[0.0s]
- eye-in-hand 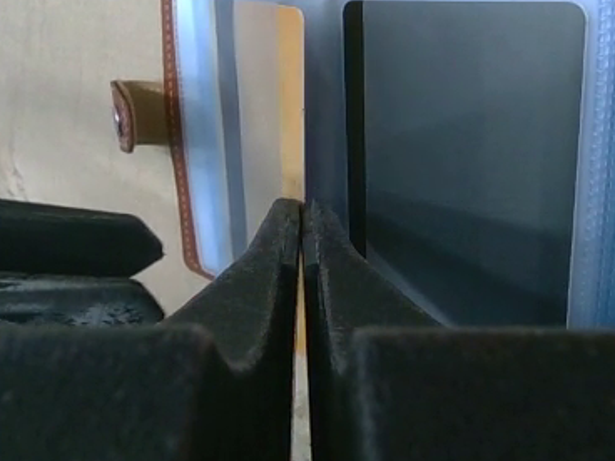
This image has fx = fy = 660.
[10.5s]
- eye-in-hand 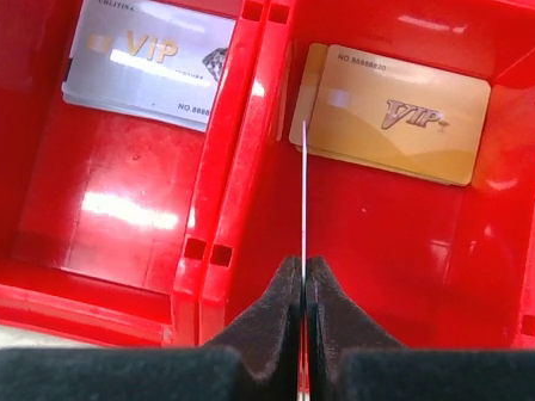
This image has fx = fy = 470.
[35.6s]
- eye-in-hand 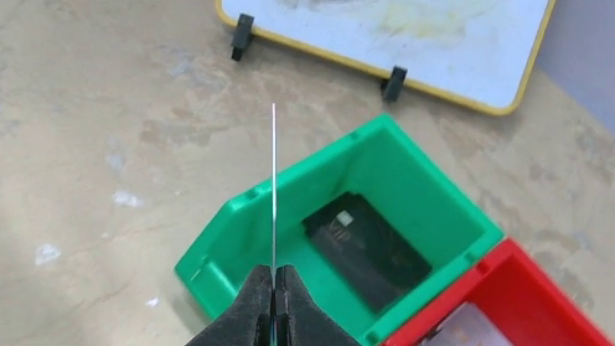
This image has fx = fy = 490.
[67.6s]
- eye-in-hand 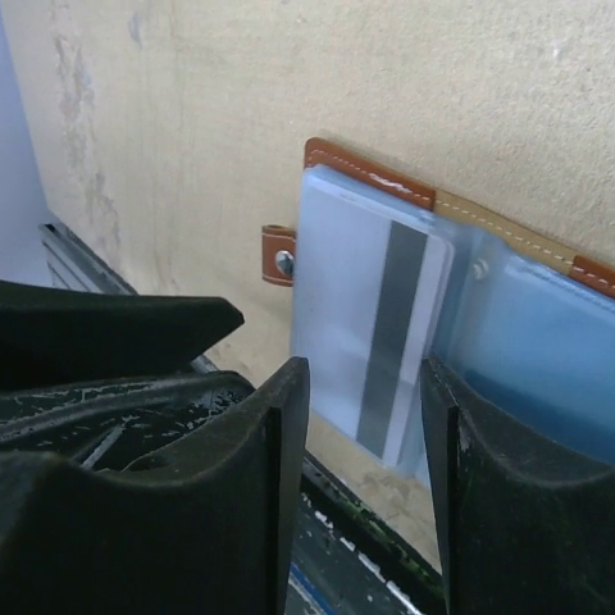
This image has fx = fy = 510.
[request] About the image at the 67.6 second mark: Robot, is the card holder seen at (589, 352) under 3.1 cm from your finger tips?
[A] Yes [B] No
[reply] B
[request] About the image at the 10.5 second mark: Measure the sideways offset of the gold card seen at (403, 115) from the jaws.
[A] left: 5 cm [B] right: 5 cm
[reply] B
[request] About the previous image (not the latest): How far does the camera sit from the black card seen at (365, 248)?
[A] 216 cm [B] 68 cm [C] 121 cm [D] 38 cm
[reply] D
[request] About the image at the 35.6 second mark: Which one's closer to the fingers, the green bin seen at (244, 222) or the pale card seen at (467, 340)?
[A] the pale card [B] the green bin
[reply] B
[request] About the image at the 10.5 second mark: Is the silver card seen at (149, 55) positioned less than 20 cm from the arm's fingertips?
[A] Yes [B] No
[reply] A
